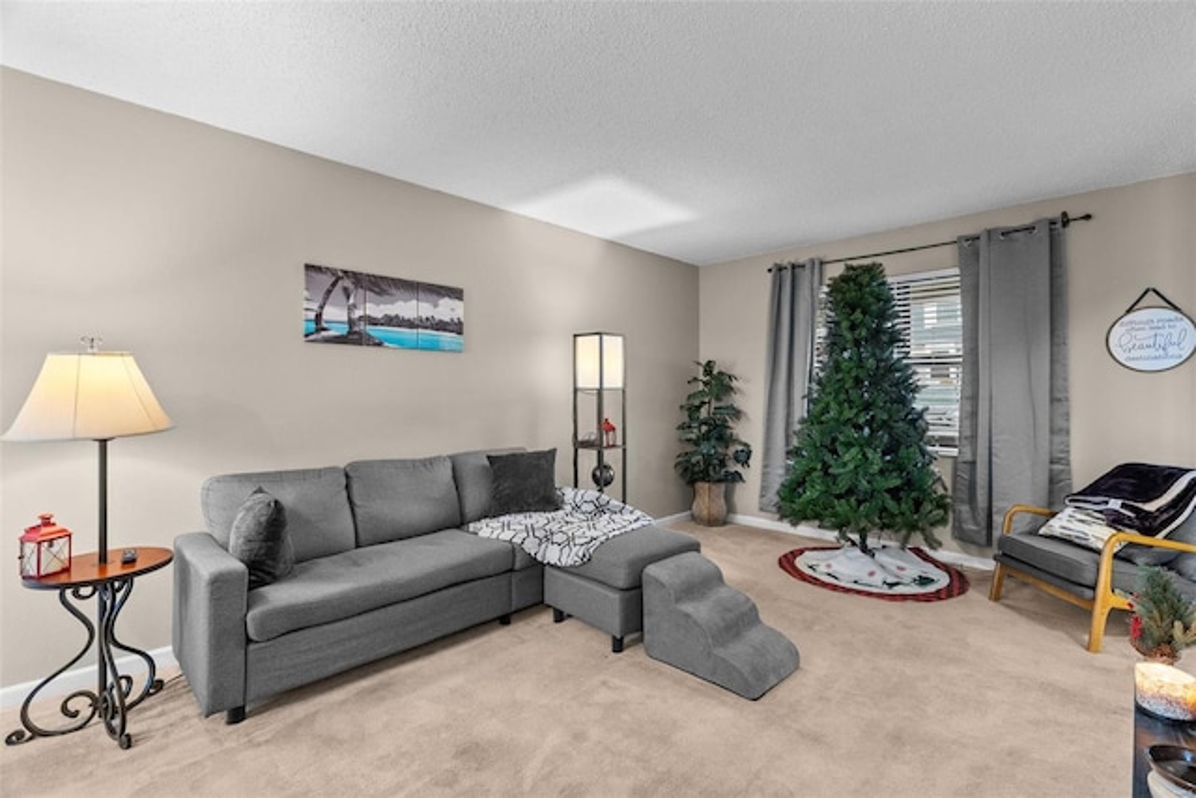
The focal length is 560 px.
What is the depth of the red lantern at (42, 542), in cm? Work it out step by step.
Edges: (44, 513), (44, 578)
Actual span ≈ 24.1 cm
Span in the image = 578 − 513 = 65 px
Depth = focal length × actual span / span in the image = 560 × 24.1 / 65 = 207.6 cm
